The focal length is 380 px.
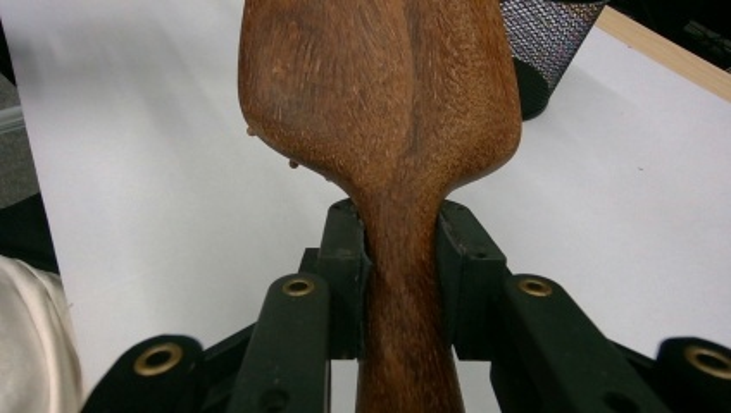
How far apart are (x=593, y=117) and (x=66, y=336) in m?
0.389

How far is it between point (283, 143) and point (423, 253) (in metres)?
0.045

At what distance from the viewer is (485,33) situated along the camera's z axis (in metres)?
0.097

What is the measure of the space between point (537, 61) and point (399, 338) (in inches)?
9.24

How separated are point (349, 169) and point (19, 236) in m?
0.313

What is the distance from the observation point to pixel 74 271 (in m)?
0.200

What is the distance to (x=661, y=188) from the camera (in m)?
0.261

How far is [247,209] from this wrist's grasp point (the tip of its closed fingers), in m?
0.143

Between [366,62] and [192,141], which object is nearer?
[366,62]

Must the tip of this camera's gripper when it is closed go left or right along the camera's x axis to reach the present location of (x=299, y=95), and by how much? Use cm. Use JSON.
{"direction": "left", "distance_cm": 2.6}

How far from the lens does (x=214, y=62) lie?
1.012ft

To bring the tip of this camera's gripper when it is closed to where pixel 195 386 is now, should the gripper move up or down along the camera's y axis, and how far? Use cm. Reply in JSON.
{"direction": "down", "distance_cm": 2.1}

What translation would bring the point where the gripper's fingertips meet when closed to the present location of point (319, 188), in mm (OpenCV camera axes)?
(-38, -18, 131)

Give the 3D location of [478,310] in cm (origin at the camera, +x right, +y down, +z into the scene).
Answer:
(2.3, 2.1, 7.5)

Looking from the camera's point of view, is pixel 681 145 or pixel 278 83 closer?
pixel 278 83

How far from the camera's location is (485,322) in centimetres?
7.5

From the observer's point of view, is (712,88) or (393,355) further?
(712,88)

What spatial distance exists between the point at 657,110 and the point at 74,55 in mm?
483

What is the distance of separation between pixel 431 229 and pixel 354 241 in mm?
21

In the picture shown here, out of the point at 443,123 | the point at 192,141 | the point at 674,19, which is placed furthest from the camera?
the point at 674,19

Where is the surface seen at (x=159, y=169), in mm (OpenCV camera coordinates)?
(-133, -24, 242)

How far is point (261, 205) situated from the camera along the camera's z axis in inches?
9.14

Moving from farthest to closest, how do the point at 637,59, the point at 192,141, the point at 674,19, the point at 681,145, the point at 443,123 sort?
the point at 674,19
the point at 637,59
the point at 681,145
the point at 192,141
the point at 443,123

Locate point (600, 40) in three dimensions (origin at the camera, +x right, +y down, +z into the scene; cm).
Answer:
(23.5, -16.5, 37.0)

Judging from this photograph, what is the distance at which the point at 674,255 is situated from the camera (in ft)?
0.754

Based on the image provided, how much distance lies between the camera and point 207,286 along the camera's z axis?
0.201 metres

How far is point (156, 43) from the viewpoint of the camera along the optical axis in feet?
1.044
